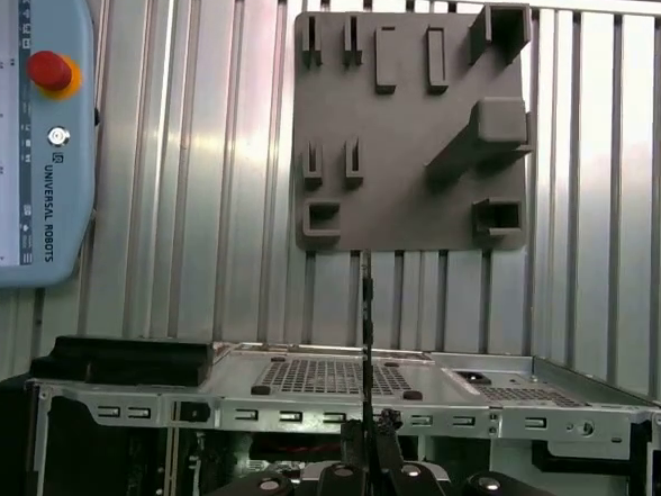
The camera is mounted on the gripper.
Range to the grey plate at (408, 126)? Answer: about 39.8 centimetres
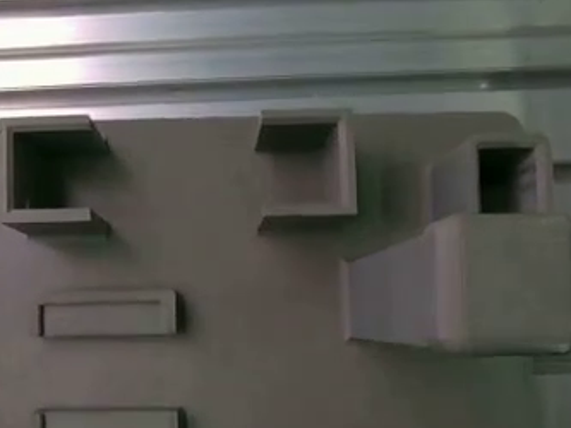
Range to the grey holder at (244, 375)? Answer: about 26.9 centimetres
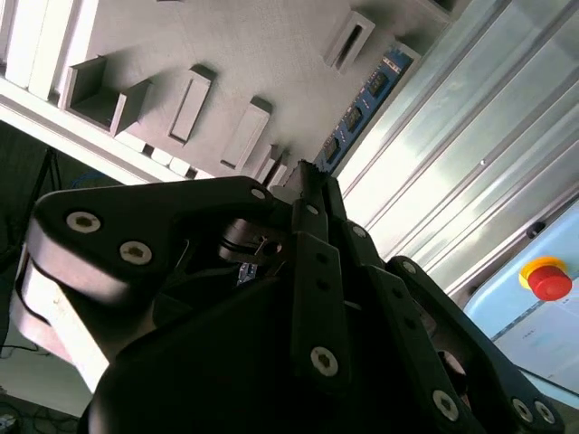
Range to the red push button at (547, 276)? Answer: about 28.9 centimetres
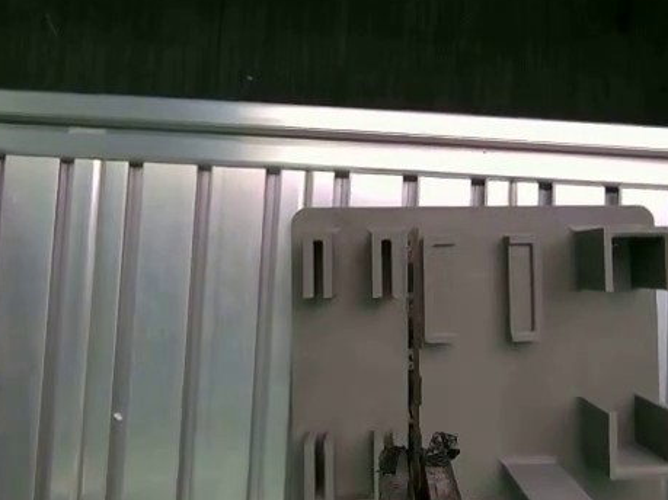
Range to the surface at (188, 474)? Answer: about 33.5 centimetres
